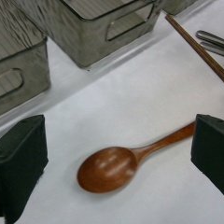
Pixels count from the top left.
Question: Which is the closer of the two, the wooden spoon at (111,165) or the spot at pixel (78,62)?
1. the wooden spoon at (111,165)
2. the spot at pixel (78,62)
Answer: 1.

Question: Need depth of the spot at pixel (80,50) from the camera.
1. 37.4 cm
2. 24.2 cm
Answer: 2.

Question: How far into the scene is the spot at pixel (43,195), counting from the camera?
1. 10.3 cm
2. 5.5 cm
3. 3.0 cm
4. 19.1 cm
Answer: 4.

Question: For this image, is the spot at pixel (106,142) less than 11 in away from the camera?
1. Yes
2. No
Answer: 1.

